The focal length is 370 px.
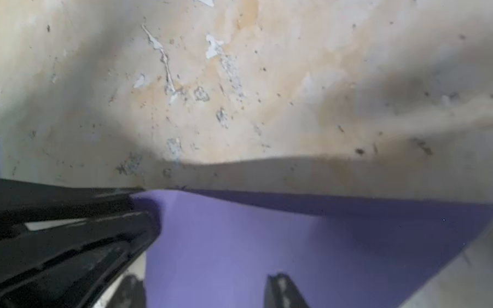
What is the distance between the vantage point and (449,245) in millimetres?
126

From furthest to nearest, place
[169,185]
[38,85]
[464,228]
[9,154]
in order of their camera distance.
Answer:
1. [9,154]
2. [38,85]
3. [169,185]
4. [464,228]

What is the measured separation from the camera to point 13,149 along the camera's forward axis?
31.9cm

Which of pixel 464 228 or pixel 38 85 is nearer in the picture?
pixel 464 228

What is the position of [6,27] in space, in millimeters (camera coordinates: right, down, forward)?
(-253, -122, 340)

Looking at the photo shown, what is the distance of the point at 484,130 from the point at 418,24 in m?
0.037

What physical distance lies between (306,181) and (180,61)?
8.9cm

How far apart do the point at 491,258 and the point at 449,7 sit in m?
0.070

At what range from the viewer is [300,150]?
15.3 centimetres

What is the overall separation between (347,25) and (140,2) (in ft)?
0.434

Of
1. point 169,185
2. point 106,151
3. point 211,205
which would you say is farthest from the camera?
point 106,151

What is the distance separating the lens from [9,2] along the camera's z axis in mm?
339

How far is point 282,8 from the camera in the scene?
15.6 centimetres

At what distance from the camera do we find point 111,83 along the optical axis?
22.7cm

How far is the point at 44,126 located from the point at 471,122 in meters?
0.281

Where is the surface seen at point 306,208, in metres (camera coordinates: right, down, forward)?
(0.021, 0.017, 0.147)

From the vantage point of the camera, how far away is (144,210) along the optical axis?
16.1 centimetres

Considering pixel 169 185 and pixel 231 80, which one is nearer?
pixel 231 80

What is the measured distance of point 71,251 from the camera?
14.0 centimetres

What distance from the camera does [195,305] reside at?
167mm

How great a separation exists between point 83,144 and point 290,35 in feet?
0.543

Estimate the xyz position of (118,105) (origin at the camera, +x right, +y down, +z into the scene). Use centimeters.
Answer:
(-8.1, -2.9, 22.2)
